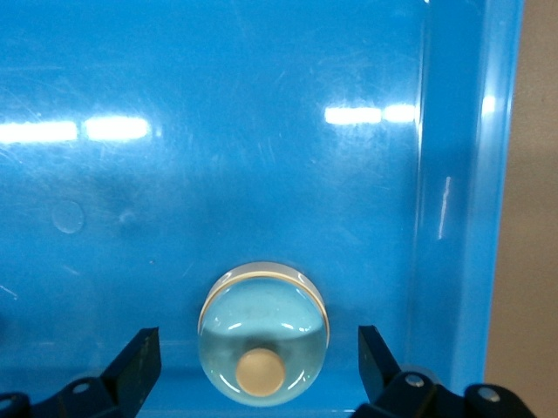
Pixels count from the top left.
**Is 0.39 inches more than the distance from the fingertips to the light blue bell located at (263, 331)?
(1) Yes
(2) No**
(2)

